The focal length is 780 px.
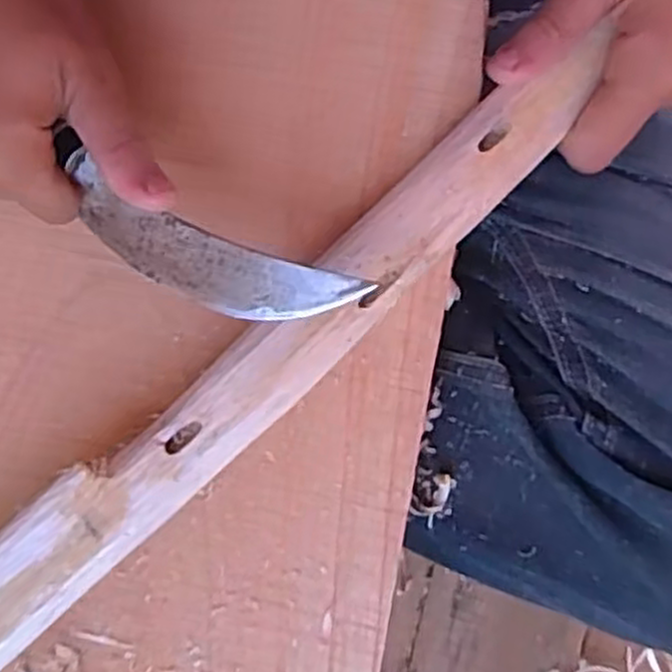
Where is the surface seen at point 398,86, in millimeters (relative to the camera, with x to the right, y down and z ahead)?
(25, -101, 304)

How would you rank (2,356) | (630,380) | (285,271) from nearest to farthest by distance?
(285,271), (630,380), (2,356)

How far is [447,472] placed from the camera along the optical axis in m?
0.318

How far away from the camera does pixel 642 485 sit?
10.74 inches

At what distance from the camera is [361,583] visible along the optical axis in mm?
303

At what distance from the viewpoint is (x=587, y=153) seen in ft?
0.954

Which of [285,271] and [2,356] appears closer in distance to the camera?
[285,271]

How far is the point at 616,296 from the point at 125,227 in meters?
0.180

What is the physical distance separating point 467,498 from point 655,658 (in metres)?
0.235

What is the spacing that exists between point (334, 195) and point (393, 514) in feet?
0.405

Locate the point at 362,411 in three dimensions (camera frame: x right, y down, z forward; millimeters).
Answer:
(10, 28, 304)

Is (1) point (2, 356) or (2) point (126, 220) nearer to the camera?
(2) point (126, 220)

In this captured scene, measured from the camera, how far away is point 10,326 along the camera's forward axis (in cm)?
31.1

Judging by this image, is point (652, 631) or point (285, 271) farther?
point (652, 631)

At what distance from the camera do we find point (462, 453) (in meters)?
0.311

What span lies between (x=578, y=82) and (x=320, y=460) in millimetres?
173

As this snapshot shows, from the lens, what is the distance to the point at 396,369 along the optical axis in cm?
30.3

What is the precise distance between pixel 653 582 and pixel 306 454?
0.128 metres

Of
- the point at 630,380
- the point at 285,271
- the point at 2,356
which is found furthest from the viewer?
the point at 2,356

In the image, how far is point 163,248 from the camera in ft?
0.850

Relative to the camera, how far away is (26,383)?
312 mm

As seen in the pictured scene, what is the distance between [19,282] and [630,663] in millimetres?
391

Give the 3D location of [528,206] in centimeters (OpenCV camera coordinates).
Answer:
(7.9, -5.4, 32.1)
